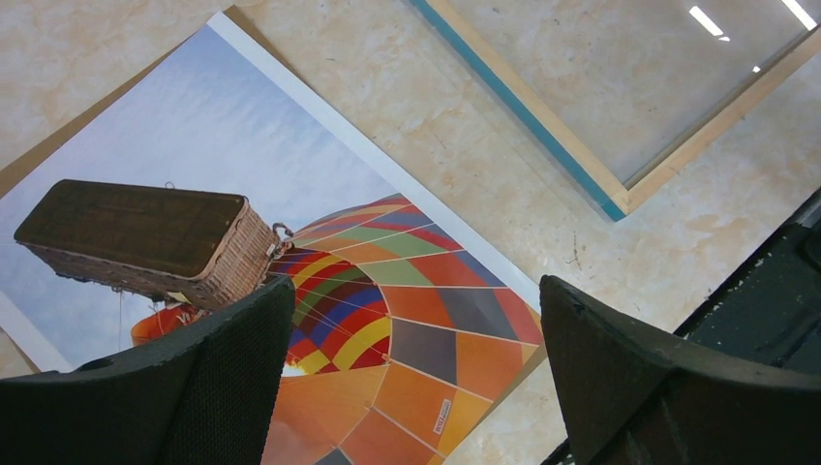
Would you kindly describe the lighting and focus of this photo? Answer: Evenly lit and mostly sharp, with a few bright reflections.
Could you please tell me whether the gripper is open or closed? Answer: The gripper is open, with its two dark fingers spread apart.
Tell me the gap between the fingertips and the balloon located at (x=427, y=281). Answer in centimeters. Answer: 17.7 centimeters away.
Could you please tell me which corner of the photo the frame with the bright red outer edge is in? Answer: The frame's outer edge is actually blue rather than red, and it is in the upper right corner.
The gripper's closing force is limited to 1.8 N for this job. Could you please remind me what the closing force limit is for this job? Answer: The closing force limit is 1.8 N.
